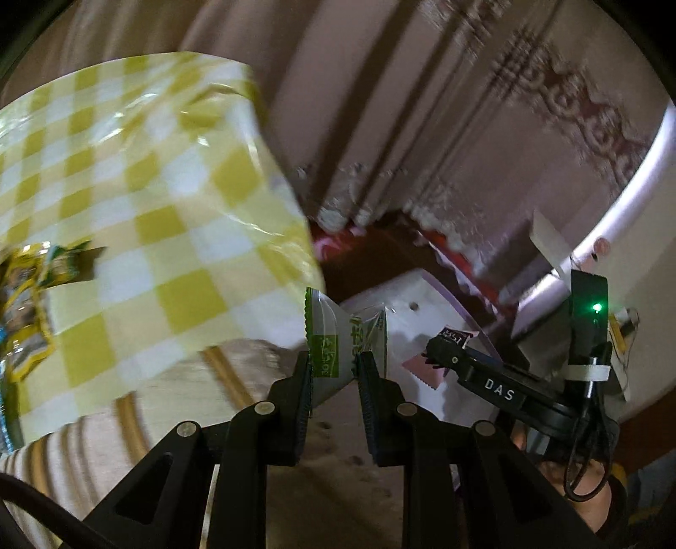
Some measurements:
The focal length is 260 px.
**Who's closer to the camera, the spot at pixel (x=407, y=406) or the checked cloth located at (x=140, y=210)?**
The spot at pixel (x=407, y=406), I think.

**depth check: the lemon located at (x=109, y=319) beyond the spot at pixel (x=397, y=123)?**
This photo doesn't show any lemon.

